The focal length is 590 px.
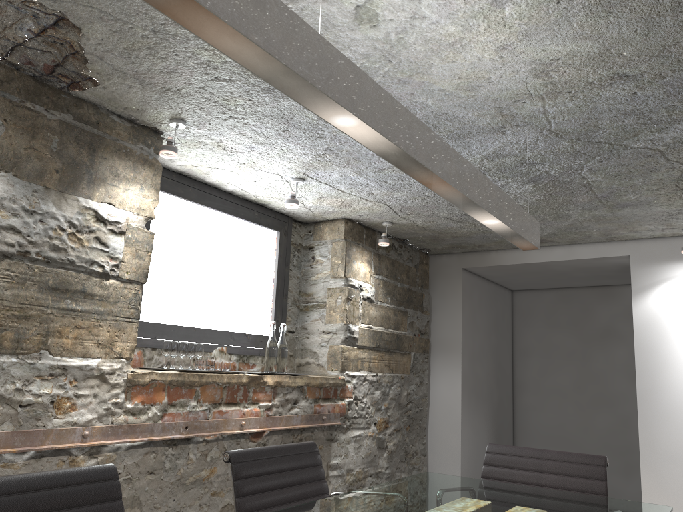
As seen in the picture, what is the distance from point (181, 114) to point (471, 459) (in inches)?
148

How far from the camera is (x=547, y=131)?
2.53 metres

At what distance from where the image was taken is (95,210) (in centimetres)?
241

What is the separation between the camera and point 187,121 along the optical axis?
260cm

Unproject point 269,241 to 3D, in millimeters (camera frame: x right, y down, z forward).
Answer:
(-484, -100, 3955)

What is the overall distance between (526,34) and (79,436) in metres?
2.14

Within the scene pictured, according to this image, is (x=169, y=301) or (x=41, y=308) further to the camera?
(x=169, y=301)

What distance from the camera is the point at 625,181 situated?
3.10m

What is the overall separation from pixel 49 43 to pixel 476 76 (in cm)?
149

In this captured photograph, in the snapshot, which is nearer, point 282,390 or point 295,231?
point 282,390

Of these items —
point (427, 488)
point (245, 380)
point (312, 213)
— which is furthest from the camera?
point (312, 213)

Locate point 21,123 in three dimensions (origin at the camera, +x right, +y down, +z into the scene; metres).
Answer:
(-1.19, -0.49, 2.20)

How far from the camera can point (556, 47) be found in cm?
188

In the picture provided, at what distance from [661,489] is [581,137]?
8.88 feet

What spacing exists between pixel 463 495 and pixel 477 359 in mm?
3261

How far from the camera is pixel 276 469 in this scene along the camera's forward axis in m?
2.03

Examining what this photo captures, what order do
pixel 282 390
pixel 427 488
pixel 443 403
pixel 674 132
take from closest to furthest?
pixel 427 488, pixel 674 132, pixel 282 390, pixel 443 403

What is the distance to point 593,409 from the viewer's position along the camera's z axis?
5499mm

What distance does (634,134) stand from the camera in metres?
2.51

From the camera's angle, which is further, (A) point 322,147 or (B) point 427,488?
(A) point 322,147

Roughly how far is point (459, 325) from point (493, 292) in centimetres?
88

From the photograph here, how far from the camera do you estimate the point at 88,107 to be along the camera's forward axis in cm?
244

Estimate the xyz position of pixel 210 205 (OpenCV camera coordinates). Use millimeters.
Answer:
(-771, -300, 3481)
